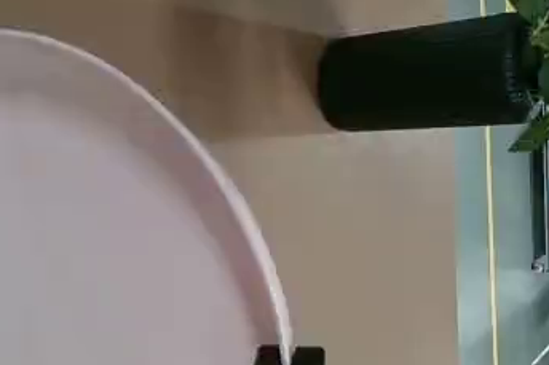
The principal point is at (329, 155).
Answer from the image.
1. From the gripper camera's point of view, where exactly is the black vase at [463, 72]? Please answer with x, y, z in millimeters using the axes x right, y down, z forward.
[111, -69, 509]
